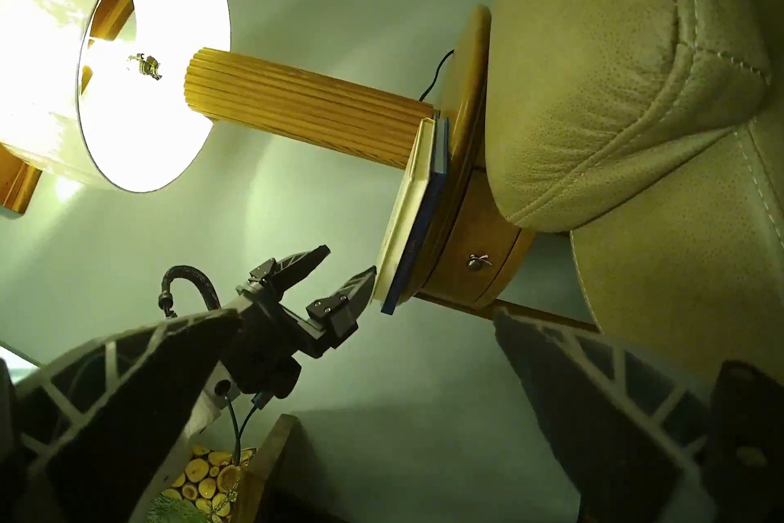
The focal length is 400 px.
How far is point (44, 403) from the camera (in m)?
0.059
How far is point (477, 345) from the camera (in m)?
0.931
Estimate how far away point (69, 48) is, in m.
0.472
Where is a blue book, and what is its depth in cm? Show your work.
Location: (441, 144)
Opposite edges: (392, 313), (448, 123)
Apparent size = √((448 − 392)² + (313 − 123)²) = 198 px
True size ≈ 23.1 cm
Distance = focal length × true size / apparent size = 400 × 23.1 / 198 = 46.7 cm
